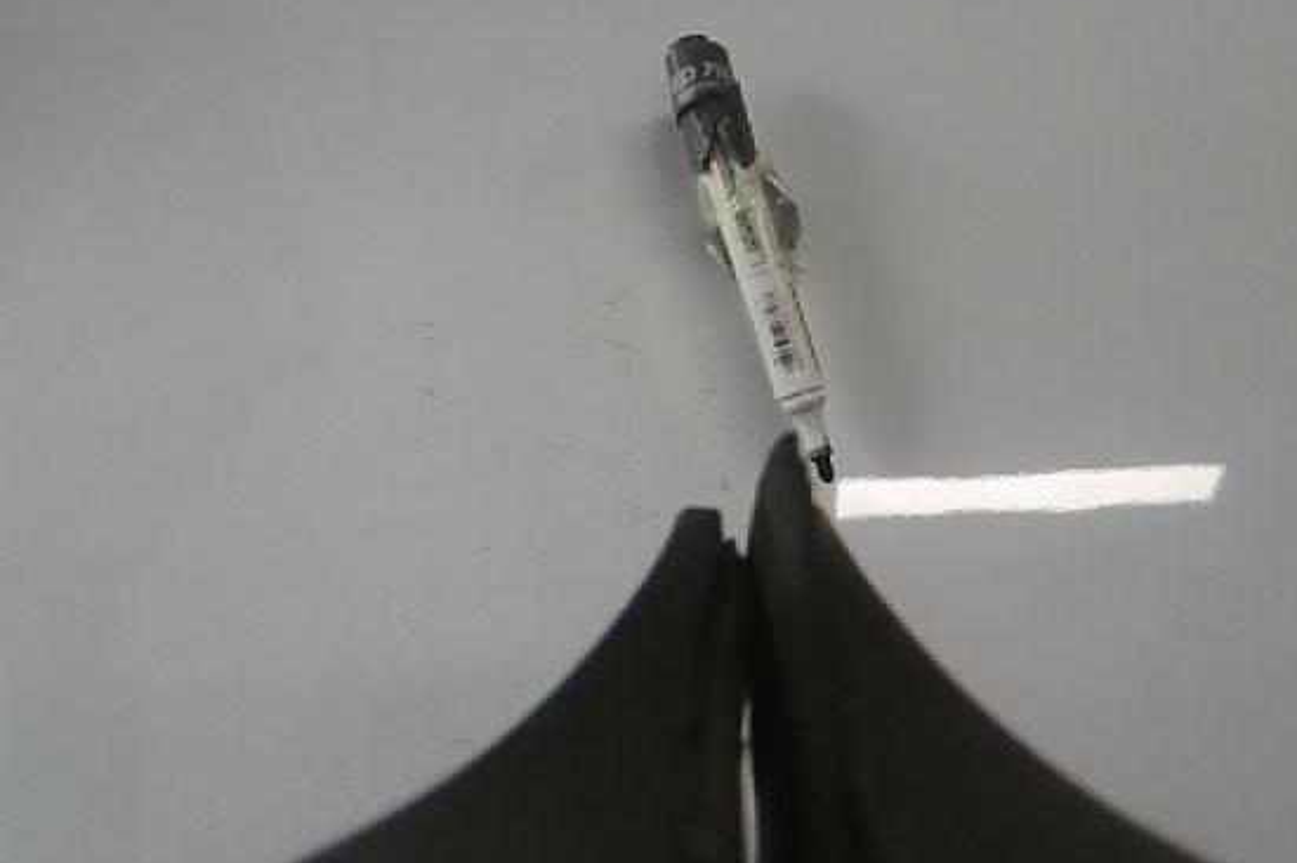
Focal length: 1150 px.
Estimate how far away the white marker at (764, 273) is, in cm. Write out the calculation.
Actual span ≈ 13.2 cm
Edge pixels: (702, 35), (816, 468)
Span in pixels = √((816 − 702)² + (468 − 35)²) = 448 px
Depth = focal length × actual span / span in pixels = 1150 × 13.2 / 448 = 33.9 cm
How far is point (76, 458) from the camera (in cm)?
34.7
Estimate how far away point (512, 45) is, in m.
0.374
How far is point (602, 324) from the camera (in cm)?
35.5
